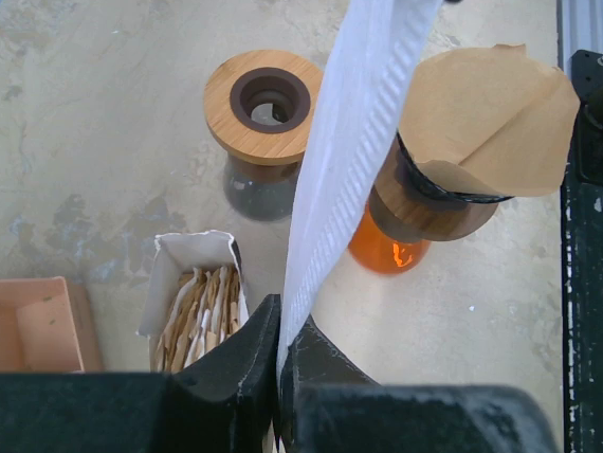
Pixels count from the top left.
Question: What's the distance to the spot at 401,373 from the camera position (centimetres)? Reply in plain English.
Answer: The z-distance from the camera to the spot at 401,373 is 38.6 cm.

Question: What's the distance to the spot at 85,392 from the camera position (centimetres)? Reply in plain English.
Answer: The z-distance from the camera to the spot at 85,392 is 3.3 cm.

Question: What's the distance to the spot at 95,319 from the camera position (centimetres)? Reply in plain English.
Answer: The z-distance from the camera to the spot at 95,319 is 38.1 cm.

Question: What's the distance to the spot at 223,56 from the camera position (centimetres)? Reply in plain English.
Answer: The z-distance from the camera to the spot at 223,56 is 50.4 cm.

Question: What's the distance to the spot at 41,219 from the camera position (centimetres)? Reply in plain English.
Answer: The z-distance from the camera to the spot at 41,219 is 41.1 cm.

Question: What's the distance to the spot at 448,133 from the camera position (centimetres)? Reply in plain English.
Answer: The z-distance from the camera to the spot at 448,133 is 22.2 cm.

